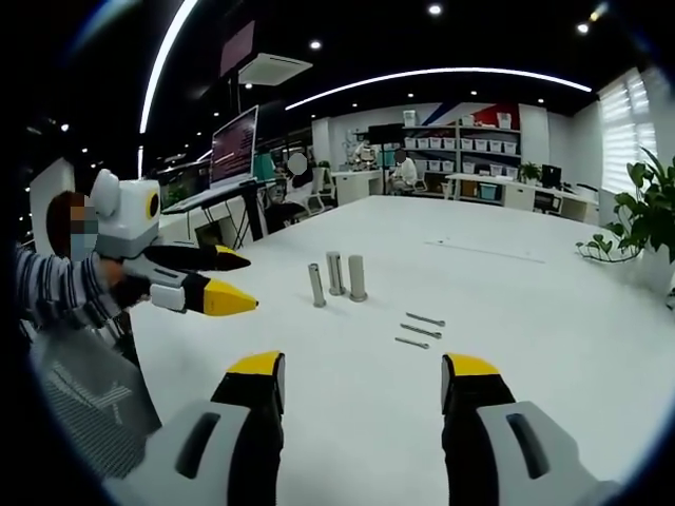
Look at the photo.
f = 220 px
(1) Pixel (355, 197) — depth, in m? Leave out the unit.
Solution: 3.545
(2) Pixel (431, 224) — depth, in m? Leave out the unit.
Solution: 0.640
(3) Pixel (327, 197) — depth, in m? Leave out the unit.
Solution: 3.711
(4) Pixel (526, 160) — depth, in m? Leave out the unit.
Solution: 3.252
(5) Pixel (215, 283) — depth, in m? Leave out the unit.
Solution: 0.150
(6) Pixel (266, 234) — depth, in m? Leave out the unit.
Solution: 2.238
